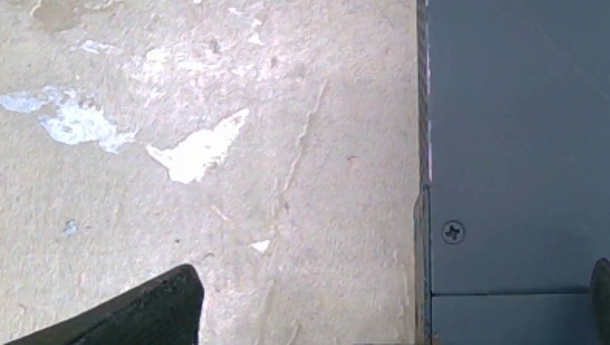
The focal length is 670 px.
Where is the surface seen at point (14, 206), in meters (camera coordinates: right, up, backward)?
(-0.082, -0.010, -0.212)

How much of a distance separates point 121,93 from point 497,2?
0.380ft

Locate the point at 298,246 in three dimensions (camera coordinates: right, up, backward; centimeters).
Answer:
(-0.1, -2.2, -20.0)

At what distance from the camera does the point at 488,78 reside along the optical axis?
17.0 centimetres

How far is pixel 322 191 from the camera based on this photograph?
202mm

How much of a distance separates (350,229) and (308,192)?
0.055ft

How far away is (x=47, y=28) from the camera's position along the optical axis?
0.730 feet

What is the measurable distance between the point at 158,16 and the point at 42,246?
7.6 centimetres

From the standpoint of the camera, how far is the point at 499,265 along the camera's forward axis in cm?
15.7

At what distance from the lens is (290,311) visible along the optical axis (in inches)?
7.74

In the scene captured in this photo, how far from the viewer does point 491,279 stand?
0.513 feet

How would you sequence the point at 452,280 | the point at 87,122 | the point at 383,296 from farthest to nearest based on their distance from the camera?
1. the point at 87,122
2. the point at 383,296
3. the point at 452,280

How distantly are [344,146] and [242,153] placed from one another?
3.1 cm

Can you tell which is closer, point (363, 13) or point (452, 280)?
point (452, 280)

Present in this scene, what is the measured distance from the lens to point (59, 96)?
0.714ft

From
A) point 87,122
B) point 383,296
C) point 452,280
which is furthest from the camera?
point 87,122

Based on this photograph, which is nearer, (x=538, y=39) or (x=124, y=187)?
(x=538, y=39)

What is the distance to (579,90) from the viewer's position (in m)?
0.165

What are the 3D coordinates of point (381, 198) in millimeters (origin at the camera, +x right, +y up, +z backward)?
(24, -8, -200)

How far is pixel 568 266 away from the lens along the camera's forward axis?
154 millimetres

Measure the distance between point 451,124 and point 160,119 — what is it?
0.091m

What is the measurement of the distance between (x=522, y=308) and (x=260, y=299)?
7.8 centimetres
